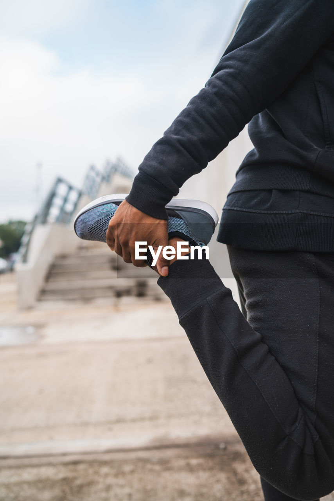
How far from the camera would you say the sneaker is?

90.4 cm

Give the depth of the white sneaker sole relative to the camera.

92.7 cm

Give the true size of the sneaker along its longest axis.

28.3 cm

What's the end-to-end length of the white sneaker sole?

26.7 cm

